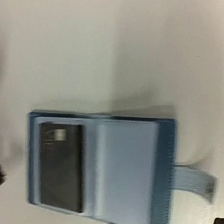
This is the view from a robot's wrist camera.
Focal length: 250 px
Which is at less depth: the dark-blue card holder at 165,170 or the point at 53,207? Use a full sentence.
The nearer to the camera, of the dark-blue card holder at 165,170 and the point at 53,207, is the dark-blue card holder at 165,170.
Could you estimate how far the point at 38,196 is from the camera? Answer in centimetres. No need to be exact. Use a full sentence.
The range from the camera to the point at 38,196 is 25 centimetres.
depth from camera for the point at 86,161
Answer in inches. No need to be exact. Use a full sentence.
The estimated depth of the point at 86,161 from the camera is 9 inches.
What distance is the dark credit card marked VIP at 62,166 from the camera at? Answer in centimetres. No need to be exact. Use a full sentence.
The distance between the lens and the dark credit card marked VIP at 62,166 is 24 centimetres.
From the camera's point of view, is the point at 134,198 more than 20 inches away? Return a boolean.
False
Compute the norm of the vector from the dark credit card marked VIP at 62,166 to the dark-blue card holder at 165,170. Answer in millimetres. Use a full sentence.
The estimated distance from the dark-blue card holder at 165,170 to the dark credit card marked VIP at 62,166 is 98 millimetres.
